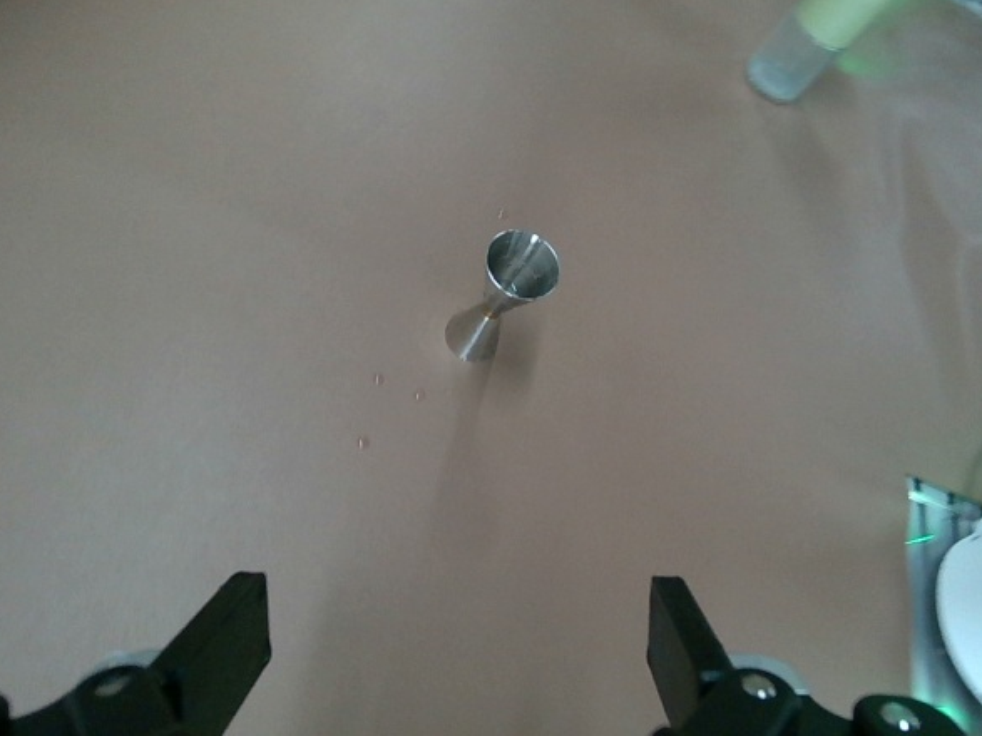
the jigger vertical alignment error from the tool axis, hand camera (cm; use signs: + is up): +7
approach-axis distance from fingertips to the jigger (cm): 29
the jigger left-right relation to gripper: right
